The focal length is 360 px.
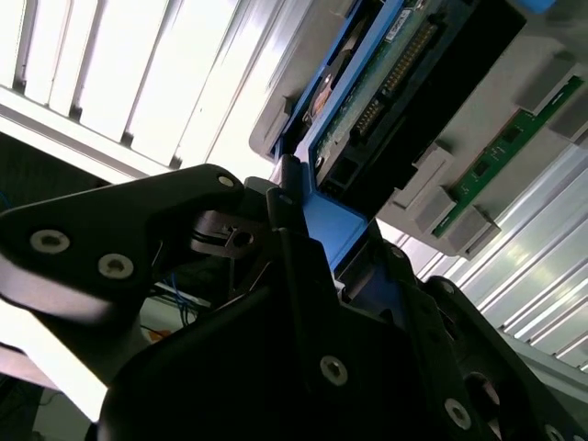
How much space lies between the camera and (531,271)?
333 mm

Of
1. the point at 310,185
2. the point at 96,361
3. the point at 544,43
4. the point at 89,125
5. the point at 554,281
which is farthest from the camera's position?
the point at 554,281

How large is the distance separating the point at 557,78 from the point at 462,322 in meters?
0.206

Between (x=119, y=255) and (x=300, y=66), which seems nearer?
(x=119, y=255)

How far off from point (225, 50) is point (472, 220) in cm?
22.6

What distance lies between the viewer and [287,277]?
81 millimetres

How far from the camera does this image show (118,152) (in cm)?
28.3

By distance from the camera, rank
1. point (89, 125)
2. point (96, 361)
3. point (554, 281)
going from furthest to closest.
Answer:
point (554, 281) > point (89, 125) > point (96, 361)

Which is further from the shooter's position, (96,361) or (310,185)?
(310,185)

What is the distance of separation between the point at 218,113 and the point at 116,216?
20.3cm

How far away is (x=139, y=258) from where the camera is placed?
0.071m

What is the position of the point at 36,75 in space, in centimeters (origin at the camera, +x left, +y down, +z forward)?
(18.2, -10.1, 25.4)

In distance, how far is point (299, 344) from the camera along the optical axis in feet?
0.218

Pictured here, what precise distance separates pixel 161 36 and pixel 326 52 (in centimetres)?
11.1

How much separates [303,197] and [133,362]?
7.9cm

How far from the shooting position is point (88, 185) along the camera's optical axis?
121.6cm

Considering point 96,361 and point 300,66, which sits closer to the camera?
point 96,361

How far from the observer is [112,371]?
62 millimetres

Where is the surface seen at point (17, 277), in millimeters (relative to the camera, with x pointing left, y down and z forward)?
(47, 10, 62)

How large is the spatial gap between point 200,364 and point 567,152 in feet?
1.049

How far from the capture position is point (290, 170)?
0.141m

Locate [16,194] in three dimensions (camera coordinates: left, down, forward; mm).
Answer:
(956, -85, 1240)

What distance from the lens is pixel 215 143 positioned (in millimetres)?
278
